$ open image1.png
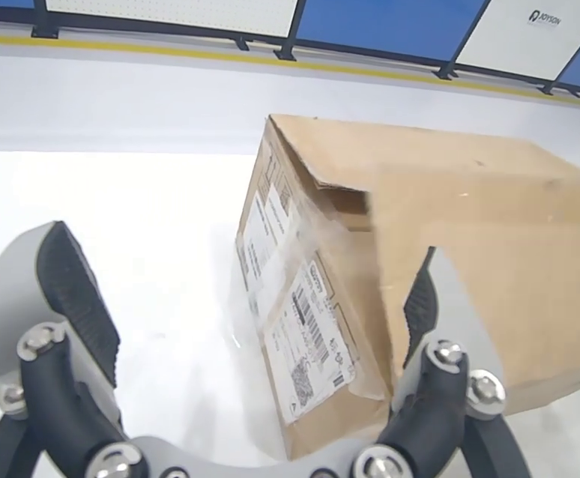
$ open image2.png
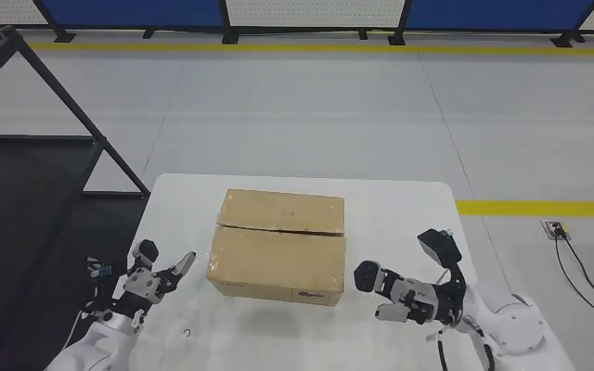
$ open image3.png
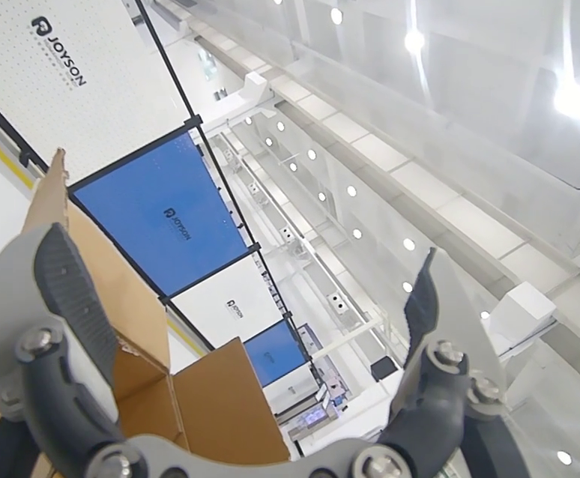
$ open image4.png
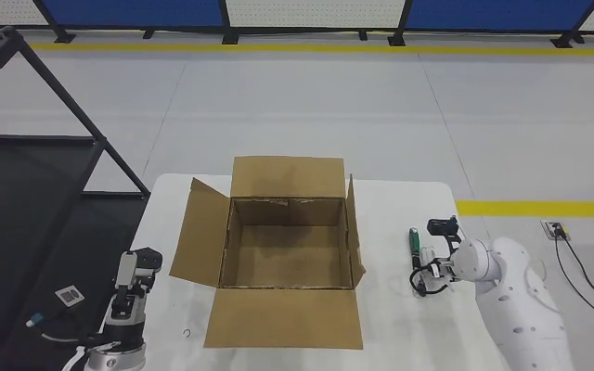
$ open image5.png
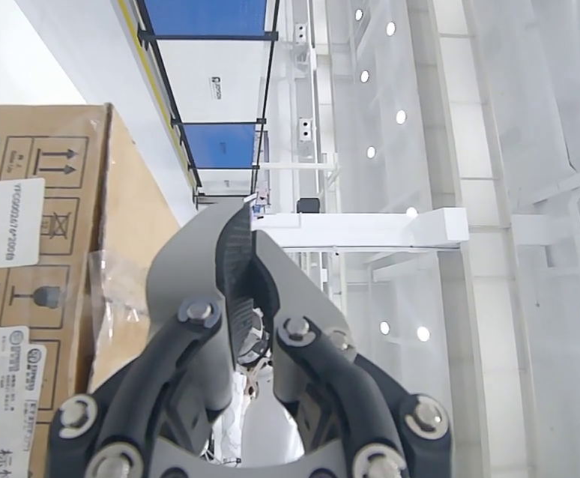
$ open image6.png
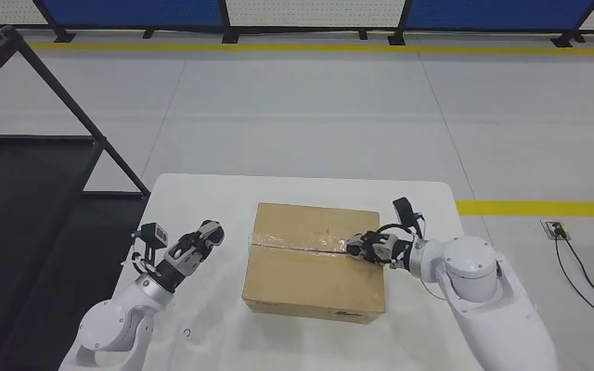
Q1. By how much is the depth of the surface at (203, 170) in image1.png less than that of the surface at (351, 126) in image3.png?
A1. 258.5in

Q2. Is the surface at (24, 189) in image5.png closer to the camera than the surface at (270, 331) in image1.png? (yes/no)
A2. Yes

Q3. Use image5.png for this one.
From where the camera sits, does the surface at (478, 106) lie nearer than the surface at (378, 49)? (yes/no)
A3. Yes

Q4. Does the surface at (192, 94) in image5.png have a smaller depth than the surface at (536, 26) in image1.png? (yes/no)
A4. No

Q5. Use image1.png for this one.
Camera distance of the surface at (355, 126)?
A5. Approx. 13.0in

